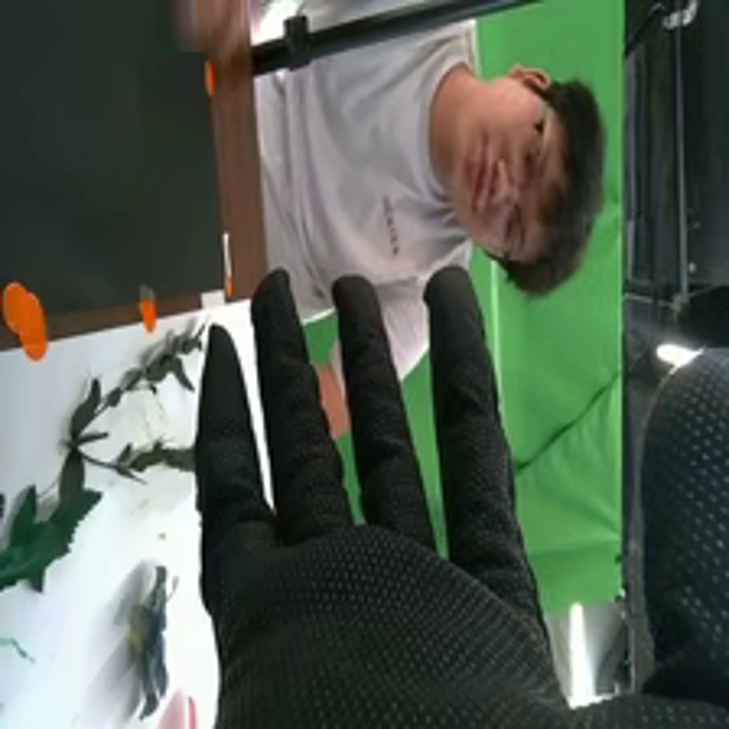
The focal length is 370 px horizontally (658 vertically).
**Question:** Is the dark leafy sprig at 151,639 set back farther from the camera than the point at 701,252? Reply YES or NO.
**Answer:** NO.

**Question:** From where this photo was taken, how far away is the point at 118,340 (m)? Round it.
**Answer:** 0.22 m.

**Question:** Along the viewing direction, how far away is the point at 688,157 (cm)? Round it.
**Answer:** 238 cm.

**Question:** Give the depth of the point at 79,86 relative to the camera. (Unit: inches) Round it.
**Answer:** 8 in.

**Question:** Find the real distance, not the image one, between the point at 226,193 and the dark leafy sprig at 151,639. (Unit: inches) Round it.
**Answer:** 10 in.

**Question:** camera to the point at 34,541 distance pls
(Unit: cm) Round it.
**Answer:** 17 cm.

